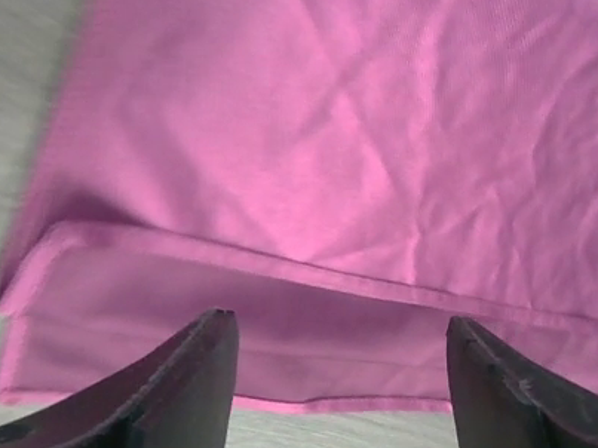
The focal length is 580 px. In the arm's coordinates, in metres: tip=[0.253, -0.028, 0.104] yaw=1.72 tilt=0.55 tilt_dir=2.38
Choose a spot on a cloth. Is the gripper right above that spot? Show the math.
Cloth: at (349, 122)
Where the gripper would land: (235, 180)
Offset right in the picture ≈ 0.047 m
Offset up in the picture ≈ 0.016 m
Picture right, in the arm's axes = (cos(yaw), sin(yaw)) = (cos(1.72), sin(1.72)) = (-0.149, 0.989)
Picture up, in the arm's axes = (-sin(yaw), cos(yaw)) = (-0.989, -0.149)
Move = offset right × picture right + offset up × picture up = 0.047 × (-0.149, 0.989) + 0.016 × (-0.989, -0.149) = (-0.023, 0.044) m
Goal = tip + move = (0.253, -0.028) + (-0.023, 0.044) = (0.230, 0.016) m
Distance to move = √((-0.023)² + 0.044²) = 0.050 m
Lined up (within 0.02 m)? 0.050 ≥ 0.02, so no
